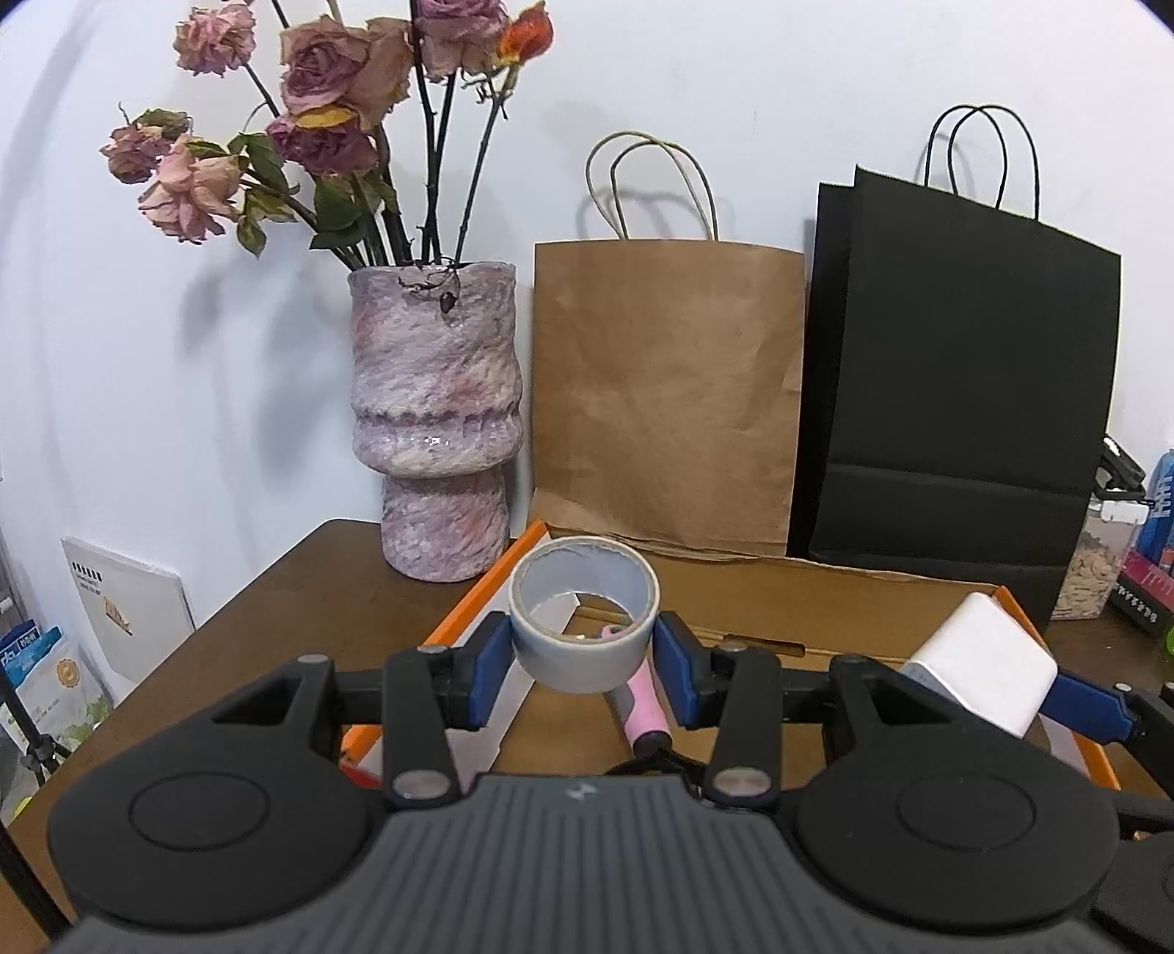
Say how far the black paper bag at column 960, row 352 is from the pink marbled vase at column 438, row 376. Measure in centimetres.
I get 34.5 centimetres.
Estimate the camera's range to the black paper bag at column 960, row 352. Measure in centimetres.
The depth is 29.0 centimetres.
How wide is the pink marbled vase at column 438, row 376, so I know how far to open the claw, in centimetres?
Just about 12.2 centimetres.
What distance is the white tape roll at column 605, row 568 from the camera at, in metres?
About 0.160 metres from the camera.
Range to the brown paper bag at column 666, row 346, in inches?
Maybe 14.5 inches.
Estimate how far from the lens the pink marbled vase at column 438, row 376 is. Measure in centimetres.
The camera is 34.0 centimetres from the pink marbled vase at column 438, row 376.
